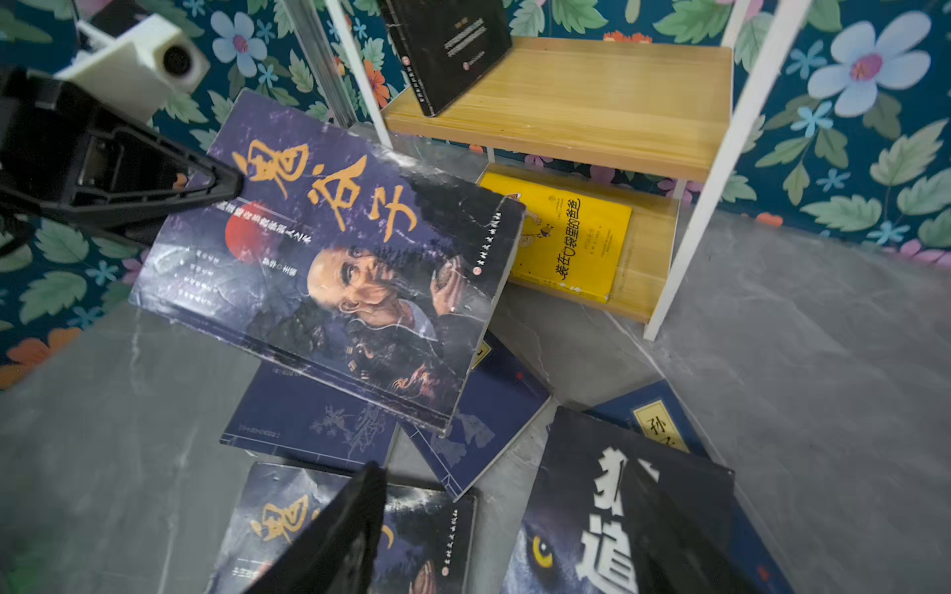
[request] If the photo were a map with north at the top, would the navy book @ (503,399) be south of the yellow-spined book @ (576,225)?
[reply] yes
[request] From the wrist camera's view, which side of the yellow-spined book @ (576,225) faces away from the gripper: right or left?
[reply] right
